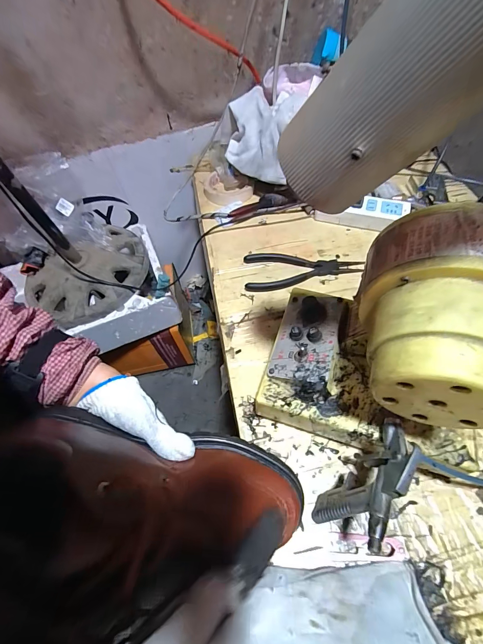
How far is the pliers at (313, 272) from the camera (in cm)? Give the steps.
Edge pixels: (244, 288), (363, 264)
Physical size across the view ~ 19.5 cm
Size in the image = sqrt((363 - 244)**2 + (288 - 264)**2) = 121 px
Focal length ~ 310 px
Distance from the camera = focal length * physical size / size in the image = 310 * 19.5 / 121 = 50.0 cm
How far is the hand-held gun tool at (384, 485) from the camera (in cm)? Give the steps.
Edge pixels: (392, 420), (336, 521)
Physical size across the view ~ 10.7 cm
Size in the image = sqrt((392 - 336)**2 + (521 - 420)**2) = 115 px
Distance from the camera = focal length * physical size / size in the image = 310 * 10.7 / 115 = 28.8 cm
